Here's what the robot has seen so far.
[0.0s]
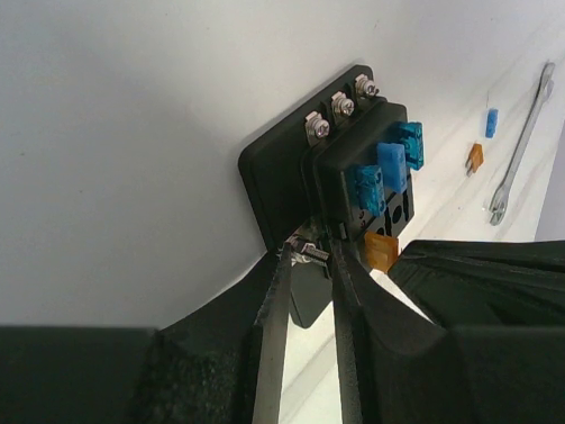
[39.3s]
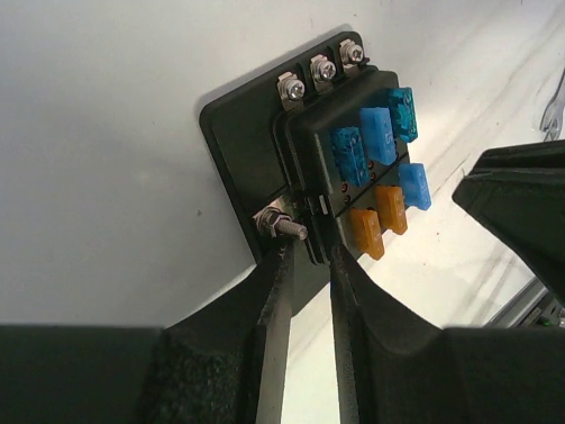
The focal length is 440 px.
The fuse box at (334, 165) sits 13.2 cm from the camera.
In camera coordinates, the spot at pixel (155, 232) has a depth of 12.5 cm.
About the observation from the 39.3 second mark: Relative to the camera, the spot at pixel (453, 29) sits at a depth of 20.1 cm.
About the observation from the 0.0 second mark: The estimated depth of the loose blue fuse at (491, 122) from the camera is 30.3 cm.
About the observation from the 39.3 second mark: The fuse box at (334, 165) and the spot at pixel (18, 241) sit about 8.3 cm from each other.
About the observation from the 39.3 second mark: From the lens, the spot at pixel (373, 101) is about 13.8 cm away.
